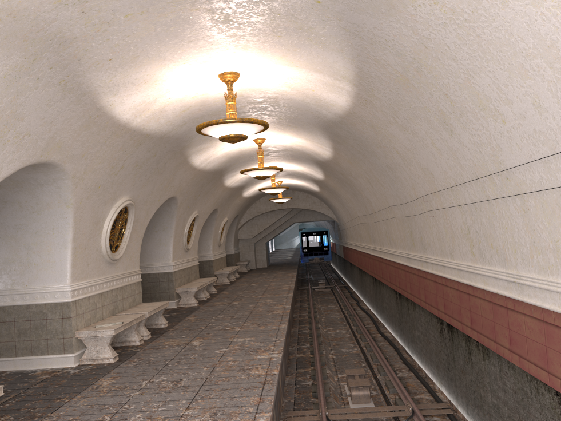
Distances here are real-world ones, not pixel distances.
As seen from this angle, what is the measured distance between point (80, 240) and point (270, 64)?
406 centimetres

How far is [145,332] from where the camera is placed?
9391mm

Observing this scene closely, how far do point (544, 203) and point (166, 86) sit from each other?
192 inches

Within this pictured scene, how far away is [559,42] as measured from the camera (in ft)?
9.59

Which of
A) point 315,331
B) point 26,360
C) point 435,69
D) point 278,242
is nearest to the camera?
point 435,69

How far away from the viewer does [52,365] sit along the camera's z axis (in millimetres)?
7609

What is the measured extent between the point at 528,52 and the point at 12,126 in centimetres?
474

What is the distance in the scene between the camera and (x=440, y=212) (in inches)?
276

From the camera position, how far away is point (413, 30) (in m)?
4.15

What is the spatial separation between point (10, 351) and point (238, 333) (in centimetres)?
372

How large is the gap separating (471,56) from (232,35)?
2.79m

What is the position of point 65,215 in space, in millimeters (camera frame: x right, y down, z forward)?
(-3174, 80, 7462)

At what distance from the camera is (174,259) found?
1391 centimetres

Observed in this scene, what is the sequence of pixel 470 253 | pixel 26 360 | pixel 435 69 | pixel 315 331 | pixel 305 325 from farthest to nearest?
pixel 305 325
pixel 315 331
pixel 26 360
pixel 470 253
pixel 435 69

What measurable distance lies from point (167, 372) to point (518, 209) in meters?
4.89

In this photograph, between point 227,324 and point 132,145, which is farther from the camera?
point 227,324

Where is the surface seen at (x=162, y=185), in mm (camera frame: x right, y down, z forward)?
(-2533, -547, 10884)

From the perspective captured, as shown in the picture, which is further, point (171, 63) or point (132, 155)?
point (132, 155)

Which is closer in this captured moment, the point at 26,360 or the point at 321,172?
the point at 26,360

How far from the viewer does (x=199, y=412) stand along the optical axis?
517cm

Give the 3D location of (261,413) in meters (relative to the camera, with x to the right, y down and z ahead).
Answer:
(-0.19, 2.01, 5.01)

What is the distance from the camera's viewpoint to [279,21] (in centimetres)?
517

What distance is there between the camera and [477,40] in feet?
11.8
